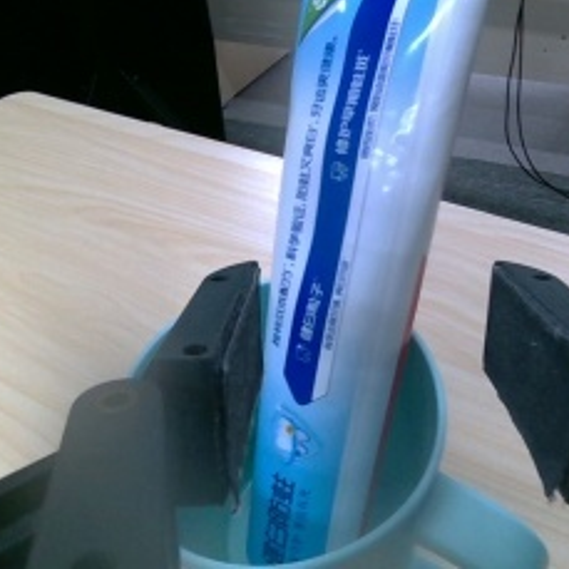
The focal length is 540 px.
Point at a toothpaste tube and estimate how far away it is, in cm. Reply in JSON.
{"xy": [366, 222], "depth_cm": 12.6}
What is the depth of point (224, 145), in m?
0.431
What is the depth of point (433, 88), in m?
0.119
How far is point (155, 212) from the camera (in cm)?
37.6
